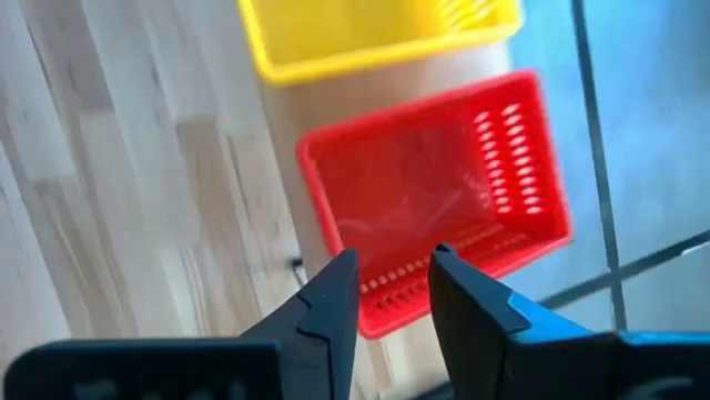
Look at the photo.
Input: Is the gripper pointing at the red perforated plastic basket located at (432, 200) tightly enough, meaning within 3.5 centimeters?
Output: no
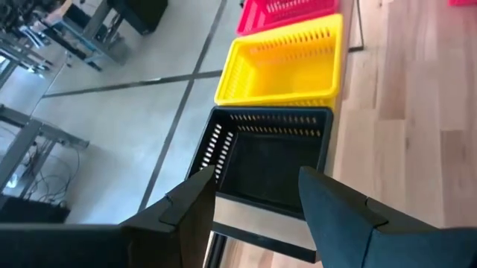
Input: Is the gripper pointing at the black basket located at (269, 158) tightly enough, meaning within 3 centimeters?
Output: no
